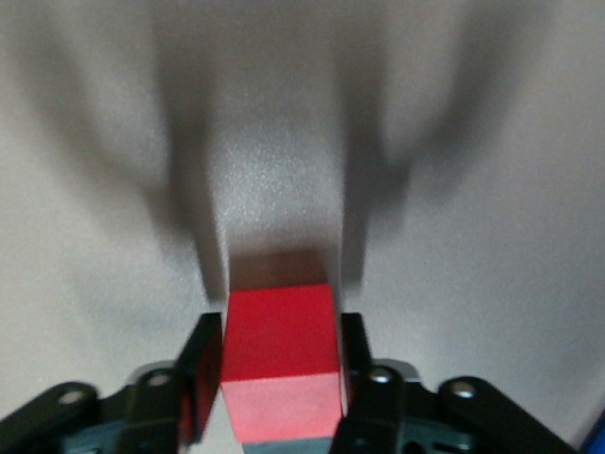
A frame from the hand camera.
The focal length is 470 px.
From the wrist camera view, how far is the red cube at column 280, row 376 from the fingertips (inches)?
1.3 inches.

